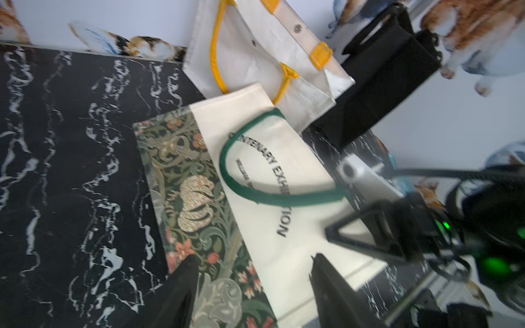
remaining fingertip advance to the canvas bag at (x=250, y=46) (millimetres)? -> 315 millimeters
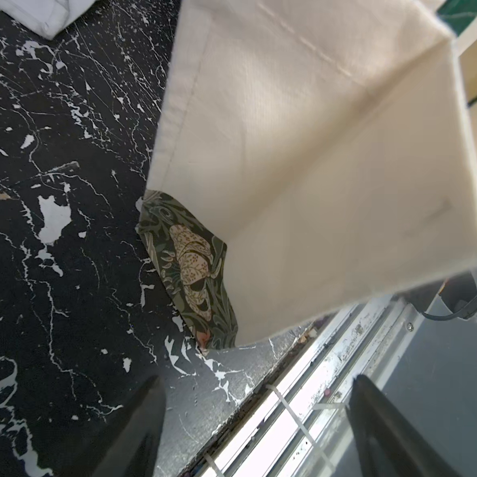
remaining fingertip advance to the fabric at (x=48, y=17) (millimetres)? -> 279 millimeters
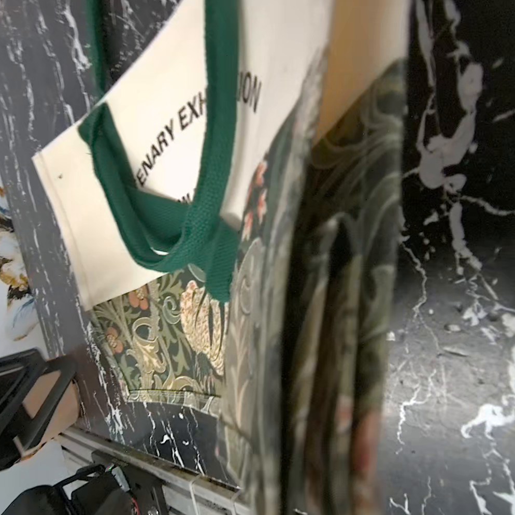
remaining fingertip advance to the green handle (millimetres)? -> 190 millimeters
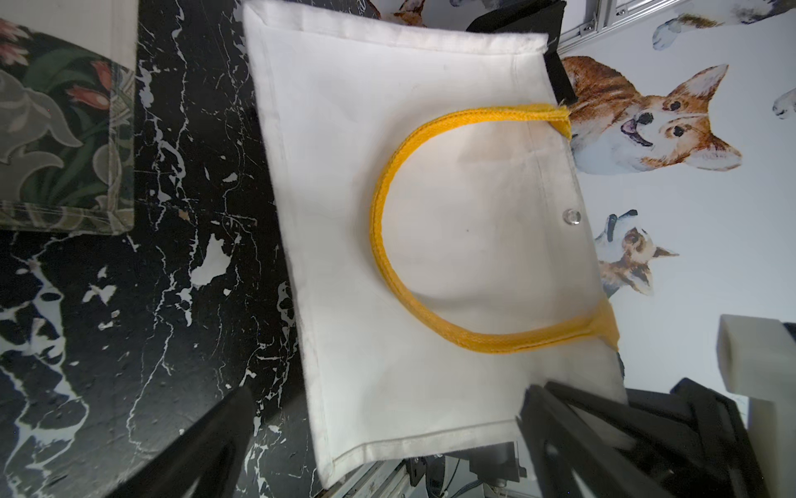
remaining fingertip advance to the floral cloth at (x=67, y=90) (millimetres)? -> 117 millimeters
